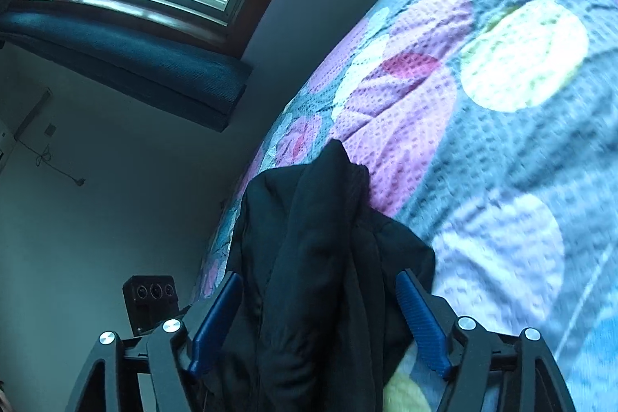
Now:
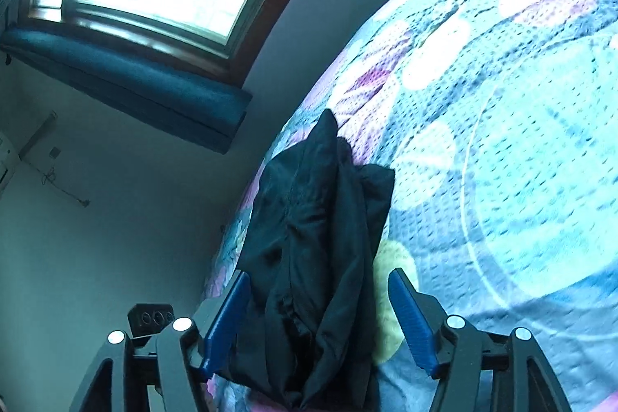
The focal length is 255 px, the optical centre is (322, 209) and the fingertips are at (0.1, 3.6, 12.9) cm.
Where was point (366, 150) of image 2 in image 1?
[394, 191]
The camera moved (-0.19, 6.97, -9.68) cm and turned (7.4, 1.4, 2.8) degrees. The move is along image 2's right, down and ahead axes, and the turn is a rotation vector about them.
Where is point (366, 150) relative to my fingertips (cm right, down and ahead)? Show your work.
In image 1: (394, 191)
Lens distortion: small
With the camera's turn undone = (394, 191) rotated by (-7.4, -1.4, -2.8) degrees = (387, 221)
Parallax in y = 221 - 150 = 71 px
Pixels from centre = 221 - 209 = 12 px
Depth = (focal length * move down - pixels from centre * move ahead) / parallax = (255 * 6.97 - 12 * (-9.68)) / 71 = (1777.35 - (-116.16)) / 71 = 1893.51 / 71 = 26.7 cm
Right of the camera ≈ 4.8 cm
Down from the camera ≈ -6.3 cm
From the fingertips = (right, down, depth) - fingertips = (4.8, -6.3, 26.7) - (0.1, 3.6, 12.9) = (4.7, -9.9, 13.8) cm
Between the fingers? no
